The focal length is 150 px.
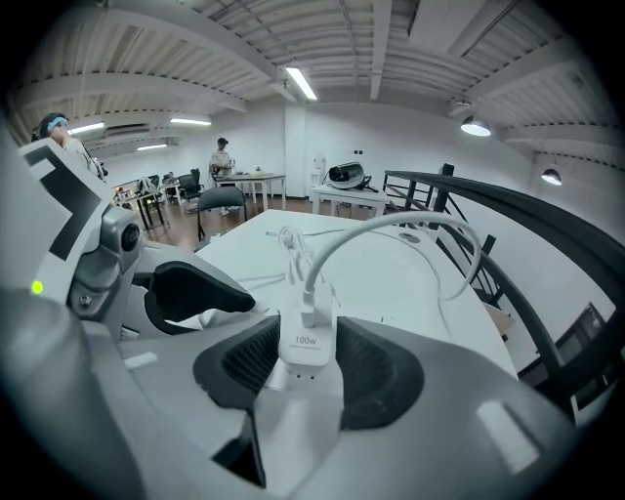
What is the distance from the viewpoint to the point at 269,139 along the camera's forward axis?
3.353 metres

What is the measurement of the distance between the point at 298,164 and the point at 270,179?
161.2 cm

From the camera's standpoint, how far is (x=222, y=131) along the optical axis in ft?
11.401

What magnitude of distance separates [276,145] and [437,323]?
14.374 ft

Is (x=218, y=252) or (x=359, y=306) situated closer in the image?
(x=359, y=306)

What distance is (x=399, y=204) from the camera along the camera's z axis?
2.933 metres

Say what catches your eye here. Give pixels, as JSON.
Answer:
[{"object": "charger", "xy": [304, 337]}]

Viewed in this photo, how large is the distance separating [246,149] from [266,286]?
4775mm

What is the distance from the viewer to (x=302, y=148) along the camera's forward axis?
327.0 cm

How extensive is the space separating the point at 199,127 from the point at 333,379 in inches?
259.96

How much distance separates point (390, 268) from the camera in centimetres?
27.1

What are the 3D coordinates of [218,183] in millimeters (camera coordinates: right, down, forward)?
(-1762, -1212, 2451)

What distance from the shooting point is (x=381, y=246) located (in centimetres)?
34.6

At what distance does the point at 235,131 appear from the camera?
3405 mm

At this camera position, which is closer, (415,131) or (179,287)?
(179,287)

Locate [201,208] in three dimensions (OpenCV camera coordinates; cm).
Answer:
(-92.1, -32.0, 107.3)

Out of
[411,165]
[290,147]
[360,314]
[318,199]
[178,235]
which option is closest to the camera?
[360,314]

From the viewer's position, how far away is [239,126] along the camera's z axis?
3.311m
